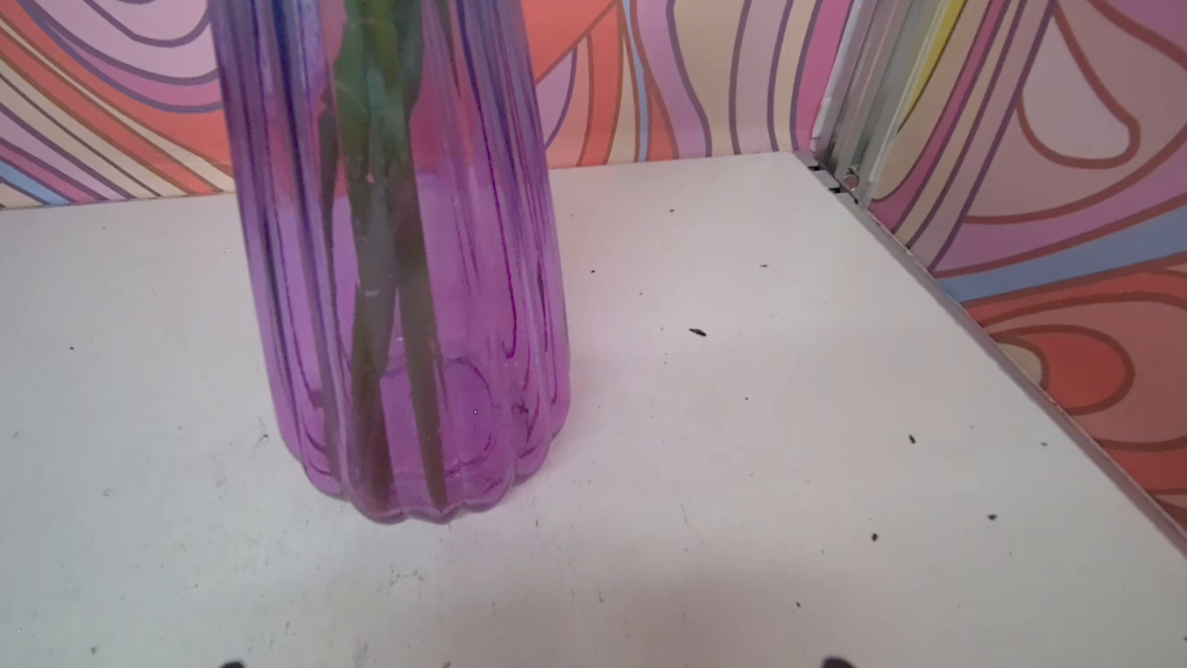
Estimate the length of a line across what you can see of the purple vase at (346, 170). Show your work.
True size ≈ 7.8 cm
Edges: (238, 188), (540, 139)
Size in pixels = √((540 - 238)² + (188 - 139)²) = 306 px
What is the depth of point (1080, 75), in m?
0.281
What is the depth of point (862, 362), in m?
0.261
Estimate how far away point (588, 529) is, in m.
0.205
